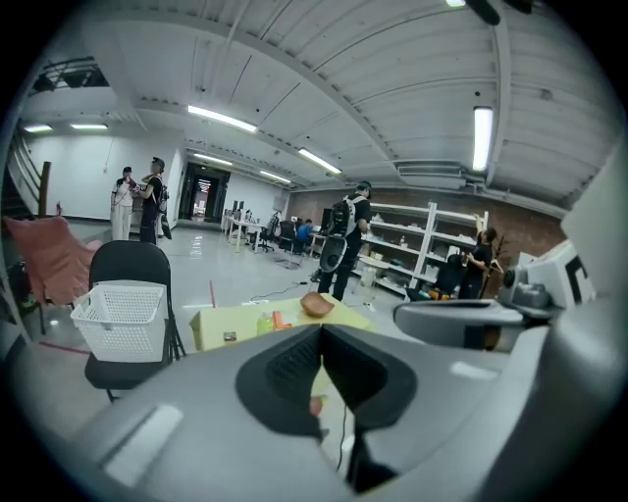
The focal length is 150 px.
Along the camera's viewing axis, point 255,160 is 431.5 centimetres out.
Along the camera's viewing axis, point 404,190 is 329.1 centimetres out.
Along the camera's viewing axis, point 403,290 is 270.1 centimetres out.
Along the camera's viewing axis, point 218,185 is 443.0 centimetres out.
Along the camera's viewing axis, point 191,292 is 136.9 centimetres out.
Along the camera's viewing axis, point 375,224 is 331.6 centimetres out.
